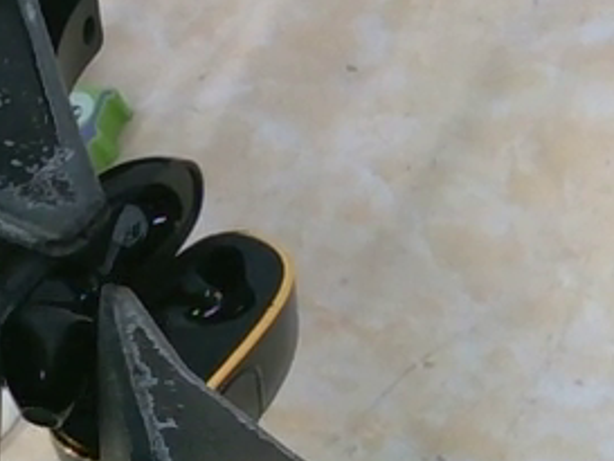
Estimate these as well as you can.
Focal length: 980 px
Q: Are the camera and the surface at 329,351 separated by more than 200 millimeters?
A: Yes
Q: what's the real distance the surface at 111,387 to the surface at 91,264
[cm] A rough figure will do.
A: 6 centimeters
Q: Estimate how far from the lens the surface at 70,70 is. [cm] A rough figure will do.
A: 24 centimeters
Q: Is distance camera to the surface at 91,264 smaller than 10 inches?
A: Yes
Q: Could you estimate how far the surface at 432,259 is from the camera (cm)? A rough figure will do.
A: 37 centimeters
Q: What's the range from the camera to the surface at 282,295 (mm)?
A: 175 millimeters
